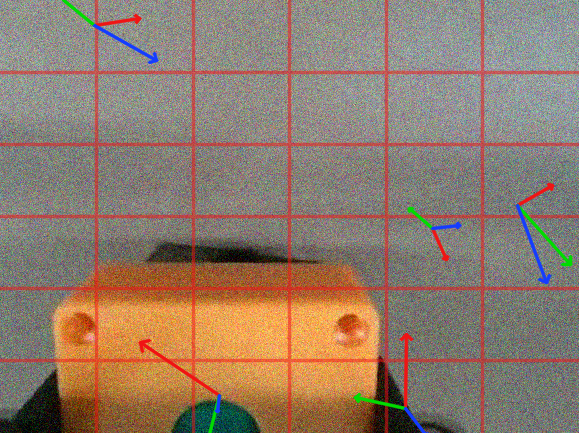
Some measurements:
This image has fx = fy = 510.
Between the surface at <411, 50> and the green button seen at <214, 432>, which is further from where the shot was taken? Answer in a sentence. Of the two, the green button seen at <214, 432> and the surface at <411, 50>, the farther is the surface at <411, 50>.
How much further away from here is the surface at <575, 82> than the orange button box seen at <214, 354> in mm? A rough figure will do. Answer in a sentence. The distance from the camera to the surface at <575, 82> minus the distance to the orange button box seen at <214, 354> comes out to 78 mm.
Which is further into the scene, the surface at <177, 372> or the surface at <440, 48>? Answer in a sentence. Of the surface at <177, 372> and the surface at <440, 48>, the camera is farther from the surface at <440, 48>.
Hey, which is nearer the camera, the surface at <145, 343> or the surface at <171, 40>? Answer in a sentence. Of the surface at <145, 343> and the surface at <171, 40>, the one in front from the camera's view is the surface at <145, 343>.
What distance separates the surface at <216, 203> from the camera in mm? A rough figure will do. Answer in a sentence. By my estimate, the surface at <216, 203> is 193 mm from the camera.
